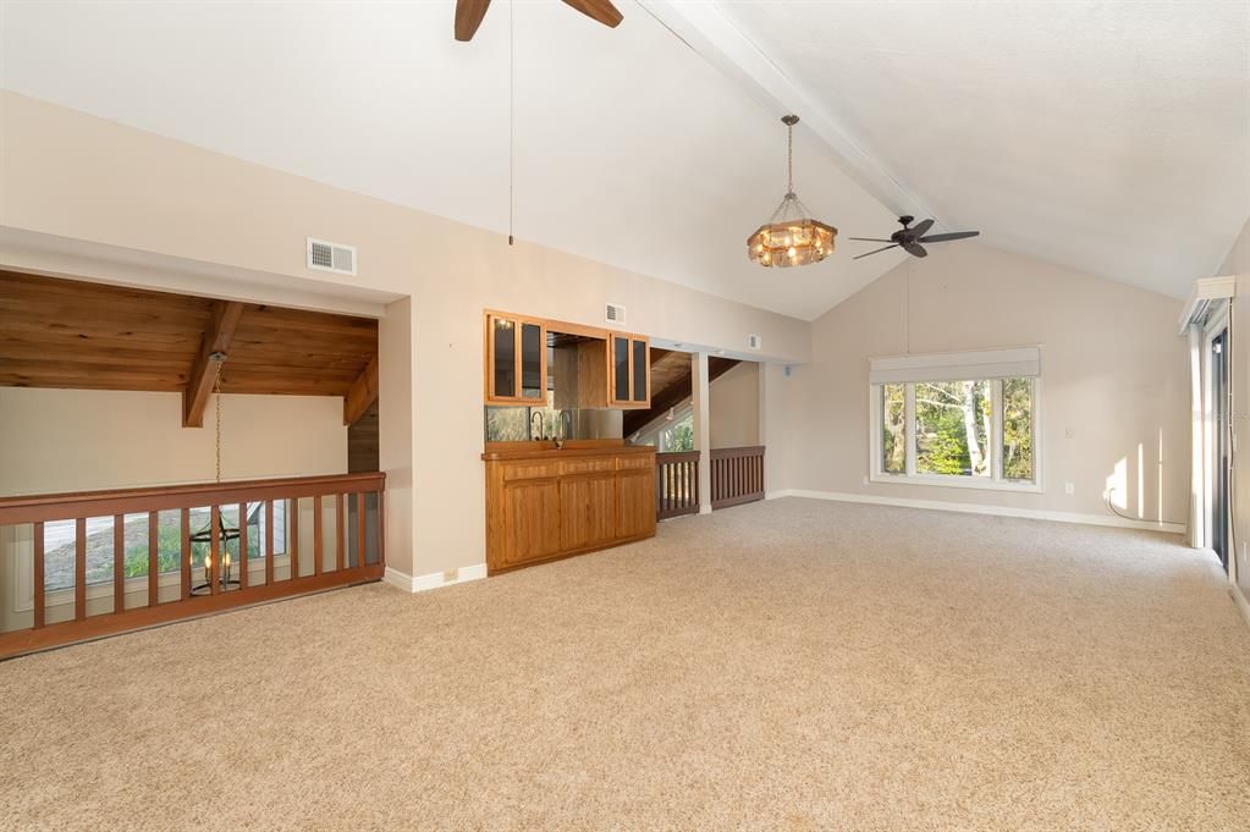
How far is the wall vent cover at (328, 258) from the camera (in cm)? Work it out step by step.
Endpoints: (306, 252), (357, 262)
Real size ≈ 33.4 cm
Size in pixels = sqrt((357 - 306)^2 + (262 - 252)^2) = 52 px
Focal length ≈ 570 px
Distance = focal length * real size / size in pixels = 570 * 33.4 / 52 = 366.1 cm
